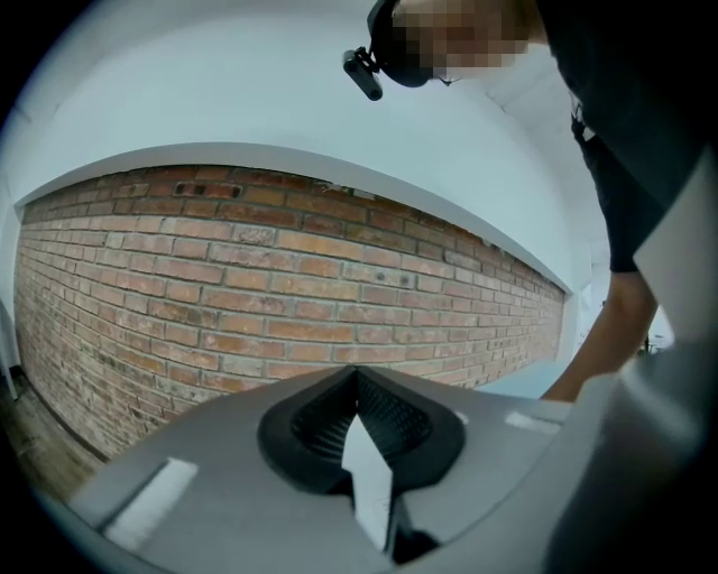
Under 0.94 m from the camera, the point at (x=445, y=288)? yep
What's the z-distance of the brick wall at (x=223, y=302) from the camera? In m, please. 0.349 m
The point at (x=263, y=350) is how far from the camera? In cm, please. 37.6 cm
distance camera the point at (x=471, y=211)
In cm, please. 43.6 cm
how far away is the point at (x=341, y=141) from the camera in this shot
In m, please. 0.309 m
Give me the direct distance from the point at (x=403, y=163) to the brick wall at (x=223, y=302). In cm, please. 55.9 cm
